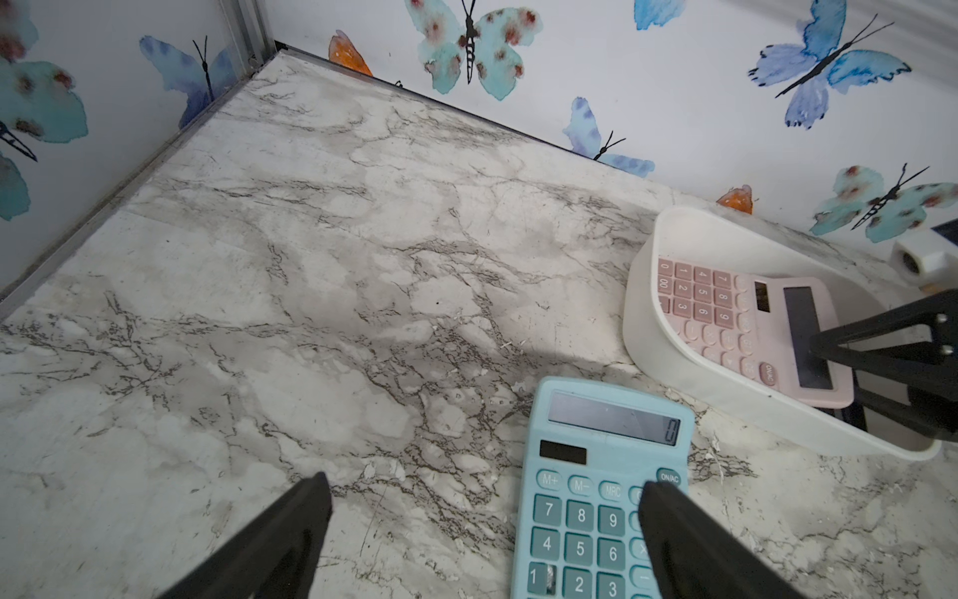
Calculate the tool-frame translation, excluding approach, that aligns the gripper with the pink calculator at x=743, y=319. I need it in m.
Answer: In gripper coordinates, pointing the fingers straight at the pink calculator at x=743, y=319 calls for a shift of 0.225 m to the right and 0.053 m down.
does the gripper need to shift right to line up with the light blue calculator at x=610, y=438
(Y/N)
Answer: Y
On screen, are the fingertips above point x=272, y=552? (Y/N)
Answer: Y.
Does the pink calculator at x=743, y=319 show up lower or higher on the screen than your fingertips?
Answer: The pink calculator at x=743, y=319 is higher in the camera image.
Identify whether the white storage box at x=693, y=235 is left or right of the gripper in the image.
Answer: Confirmed: right.
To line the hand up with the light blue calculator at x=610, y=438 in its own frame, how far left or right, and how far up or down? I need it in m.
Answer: The gripper should go 0.088 m to the right and 0.095 m down.
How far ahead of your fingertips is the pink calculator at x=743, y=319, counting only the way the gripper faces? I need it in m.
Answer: 0.191 m in the pointing direction.
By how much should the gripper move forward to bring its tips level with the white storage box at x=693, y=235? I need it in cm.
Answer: The white storage box at x=693, y=235 is 27.2 cm ahead.
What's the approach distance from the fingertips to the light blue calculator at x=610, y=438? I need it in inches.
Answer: I'd say 4.2 in.
